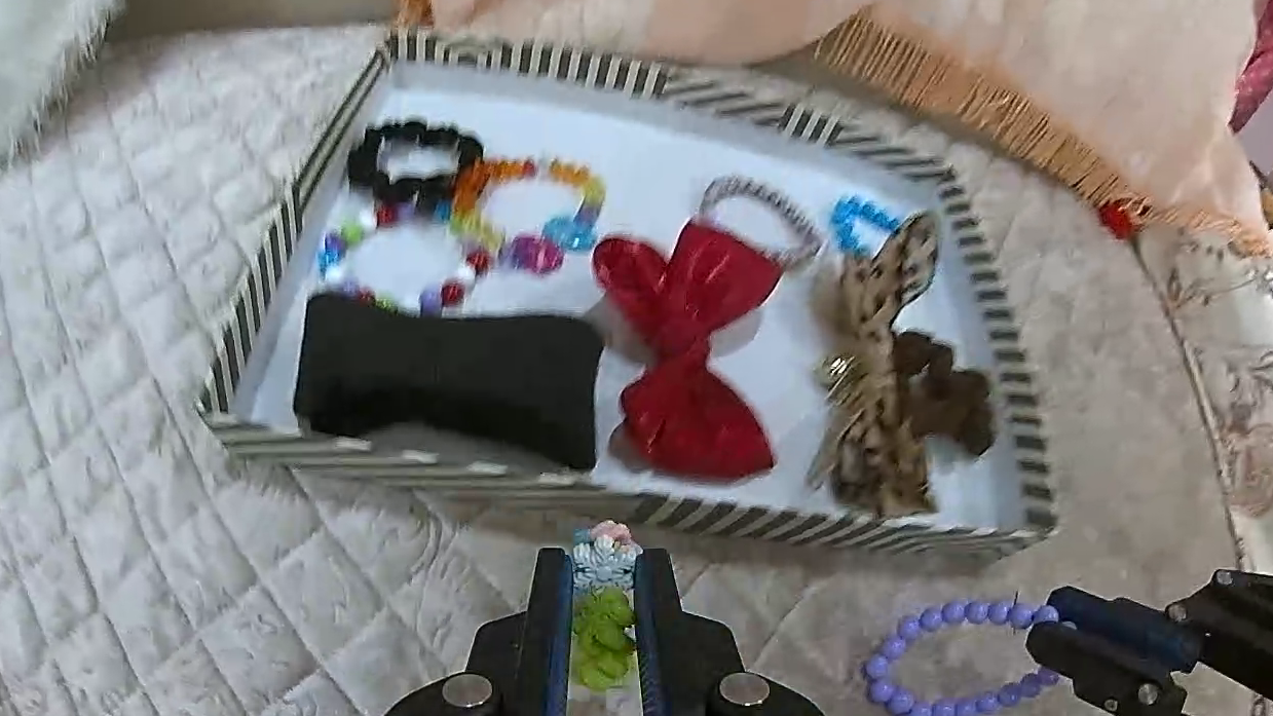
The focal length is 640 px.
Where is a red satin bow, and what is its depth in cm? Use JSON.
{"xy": [688, 422], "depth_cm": 22.8}
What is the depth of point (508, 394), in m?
0.205
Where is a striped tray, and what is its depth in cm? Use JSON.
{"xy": [997, 506], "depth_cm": 25.1}
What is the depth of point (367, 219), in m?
0.251
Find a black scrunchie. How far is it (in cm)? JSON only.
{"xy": [426, 191], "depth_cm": 25.3}
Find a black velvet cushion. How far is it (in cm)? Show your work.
Location: (512, 381)
Edge pixels: (300, 356), (594, 395)
Apparent size = sqrt((594 - 300)^2 + (395 - 356)^2) = 297 px
Physical size ≈ 10.1 cm
Depth = focal length * physical size / apparent size = 640 * 10.1 / 297 = 21.8 cm
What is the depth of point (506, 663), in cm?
8.5
